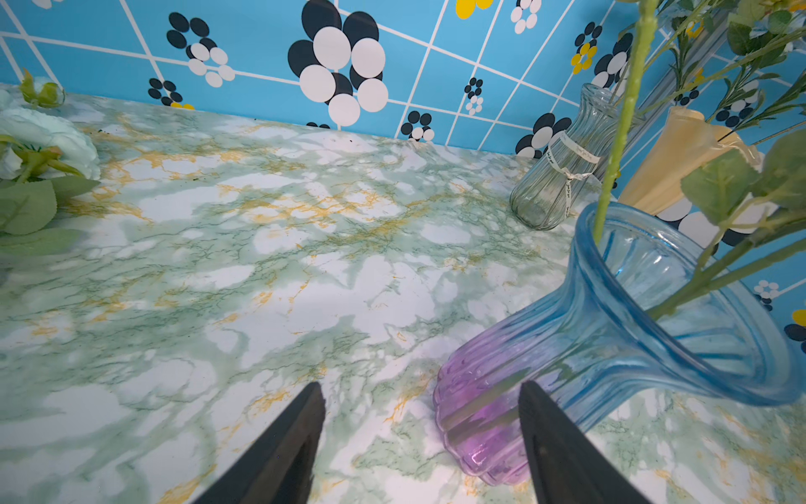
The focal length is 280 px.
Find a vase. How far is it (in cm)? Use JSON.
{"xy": [547, 190], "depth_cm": 48.0}
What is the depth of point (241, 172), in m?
0.39
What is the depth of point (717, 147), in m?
0.43
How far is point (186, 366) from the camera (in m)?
0.23
